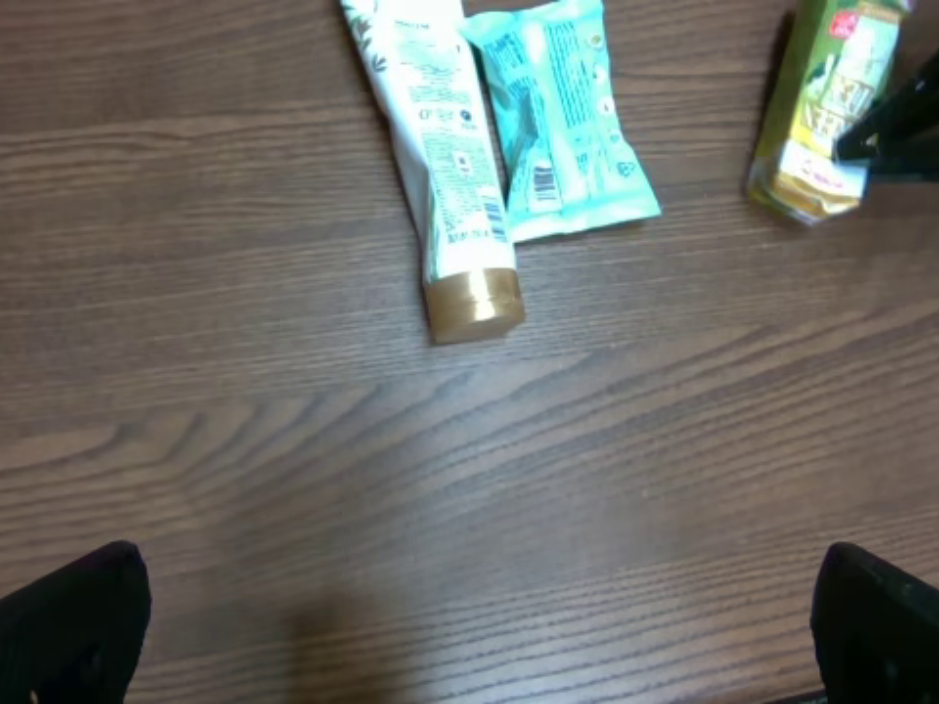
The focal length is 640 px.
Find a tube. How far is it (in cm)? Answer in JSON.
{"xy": [403, 30], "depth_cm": 33.3}
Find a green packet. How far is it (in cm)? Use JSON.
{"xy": [581, 188], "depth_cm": 34.1}
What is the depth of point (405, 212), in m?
0.35
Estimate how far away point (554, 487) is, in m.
0.35
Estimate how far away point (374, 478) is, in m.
0.34
